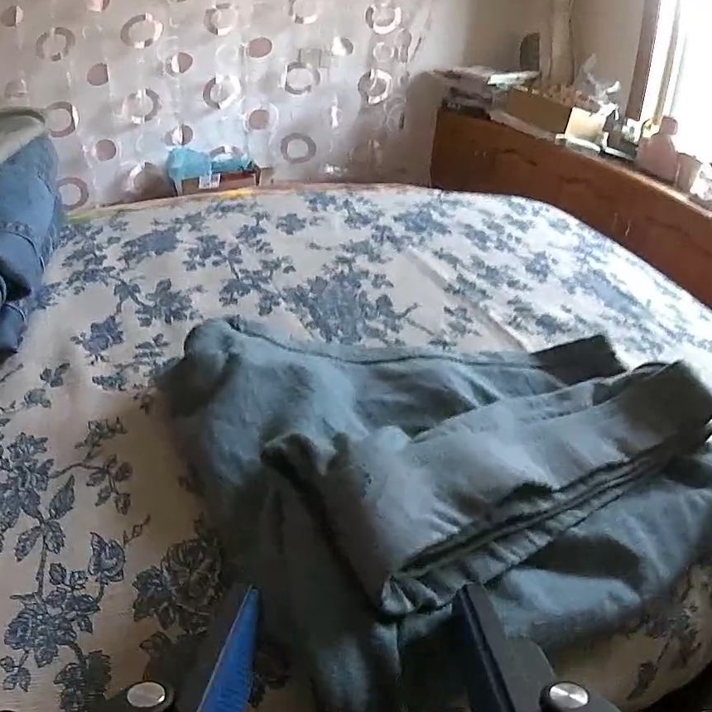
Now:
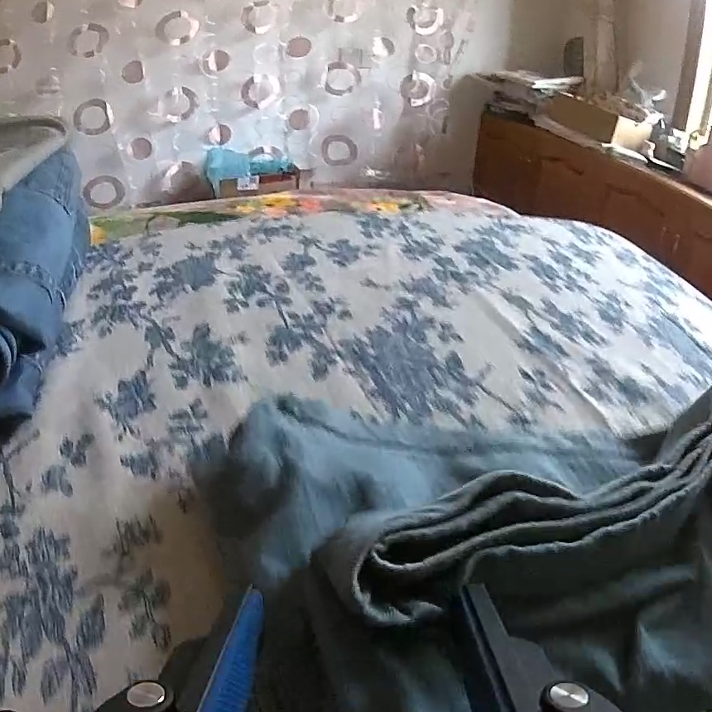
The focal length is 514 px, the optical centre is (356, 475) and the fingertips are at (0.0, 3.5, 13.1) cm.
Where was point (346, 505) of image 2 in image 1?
[282, 383]
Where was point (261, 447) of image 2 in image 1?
[210, 345]
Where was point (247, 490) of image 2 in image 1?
[197, 376]
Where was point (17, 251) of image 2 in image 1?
[8, 213]
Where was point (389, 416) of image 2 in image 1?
[323, 339]
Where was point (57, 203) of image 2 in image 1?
[40, 179]
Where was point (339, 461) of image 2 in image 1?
[277, 358]
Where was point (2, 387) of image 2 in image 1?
out of view
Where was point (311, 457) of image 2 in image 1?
[253, 353]
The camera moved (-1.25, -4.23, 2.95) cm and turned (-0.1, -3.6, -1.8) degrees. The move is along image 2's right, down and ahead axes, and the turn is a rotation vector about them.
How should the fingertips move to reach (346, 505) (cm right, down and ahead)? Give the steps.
Match in image 1: (282, 383)
Lens distortion: small
With the camera's turn undone = (282, 383) rotated by (0.1, 3.6, 1.8) degrees = (318, 381)
Parallax in y = 381 − 505 = -124 px
Pixels from centre = 381 − 475 = -94 px
Depth = (focal length × move down − pixels from centre × move ahead) / parallax = (514 × (-4.23) − (-94) × 2.95) / (-124) = (-2174.22 − (-277.3)) / (-124) = -1896.92 / (-124) = 15.3 cm
Right of the camera = (x − centre x) × depth / focal length = (346 − 356) × 15.3 / 514 = -0.3 cm
Down from the camera = (y − centre y) × depth / focal length = (505 − 475) × 15.3 / 514 = 0.9 cm
From the fingertips = (right, down, depth) − fingertips = (-0.3, 0.9, 15.3) − (0.0, 3.5, 13.1) = (-0.3, -2.6, 2.2) cm
Would the fingertips close on that exact spot? no
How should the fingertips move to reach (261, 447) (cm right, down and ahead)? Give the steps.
Match in image 1: (210, 345)
Lens distortion: small
With the camera's turn undone = (210, 345) rotated by (0.1, 3.6, 1.8) degrees = (248, 342)
Parallax in y = 342 − 447 = -105 px
Pixels from centre = 342 − 475 = -133 px
Depth = (focal length × move down − pixels from centre × move ahead) / parallax = (514 × (-4.23) − (-133) × 2.95) / (-105) = (-2174.22 − (-392.35)) / (-105) = -1781.87 / (-105) = 17.0 cm
Right of the camera = (x − centre x) × depth / focal length = (261 − 356) × 17.0 / 514 = -3.1 cm
Down from the camera = (y − centre y) × depth / focal length = (447 − 475) × 17.0 / 514 = -0.9 cm
From the fingertips = (right, down, depth) − fingertips = (-3.1, -0.9, 17.0) − (0.0, 3.5, 13.1) = (-3.1, -4.4, 3.9) cm
Would the fingertips close on that exact spot? no
